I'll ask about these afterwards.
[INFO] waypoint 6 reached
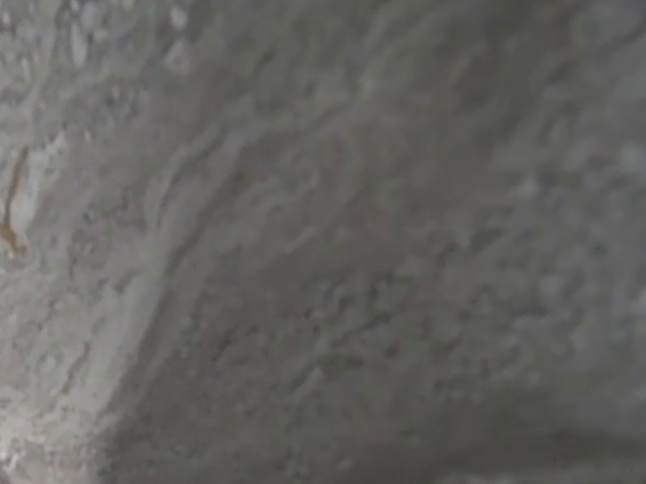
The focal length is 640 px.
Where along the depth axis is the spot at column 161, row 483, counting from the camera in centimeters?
8.2

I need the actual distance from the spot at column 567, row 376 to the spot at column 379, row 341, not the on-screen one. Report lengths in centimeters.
1.6

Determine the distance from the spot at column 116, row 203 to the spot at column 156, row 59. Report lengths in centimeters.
1.6

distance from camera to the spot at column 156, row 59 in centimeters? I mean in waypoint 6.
6.9

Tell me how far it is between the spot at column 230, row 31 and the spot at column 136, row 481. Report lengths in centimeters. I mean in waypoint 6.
5.5

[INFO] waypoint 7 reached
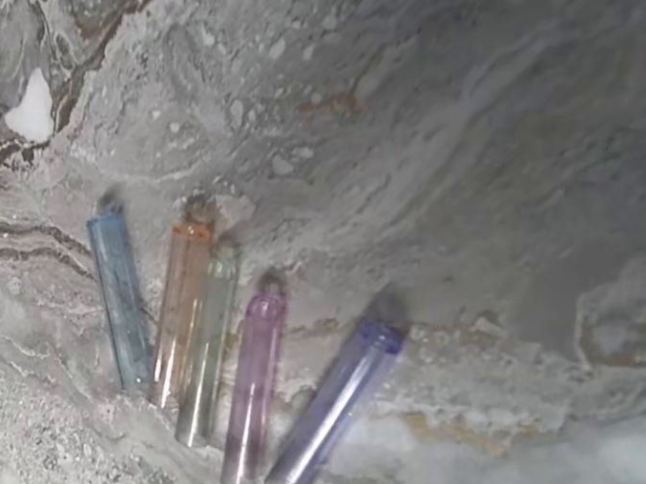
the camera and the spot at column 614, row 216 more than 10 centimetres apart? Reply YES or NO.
YES

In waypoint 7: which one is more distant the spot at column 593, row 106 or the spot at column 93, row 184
spot at column 93, row 184

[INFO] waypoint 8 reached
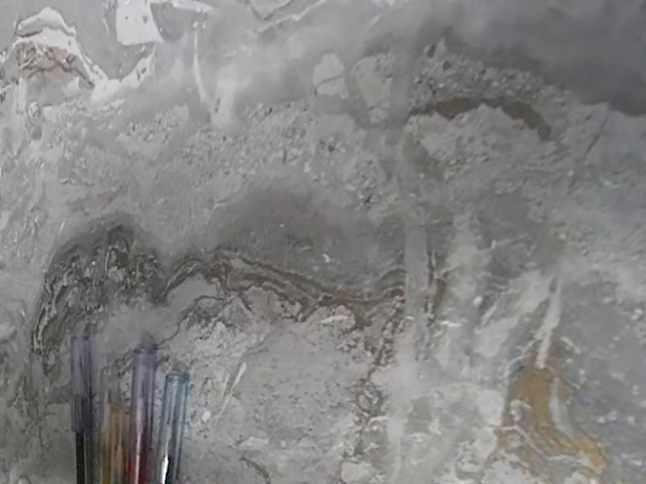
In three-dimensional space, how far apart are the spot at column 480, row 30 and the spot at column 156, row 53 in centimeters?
13.7

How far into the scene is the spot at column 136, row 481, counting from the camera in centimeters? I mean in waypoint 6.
8.3

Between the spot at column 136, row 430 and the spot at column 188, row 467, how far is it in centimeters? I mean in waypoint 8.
3.3

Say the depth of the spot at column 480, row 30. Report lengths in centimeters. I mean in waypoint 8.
21.5

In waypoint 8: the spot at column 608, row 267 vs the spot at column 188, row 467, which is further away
spot at column 188, row 467

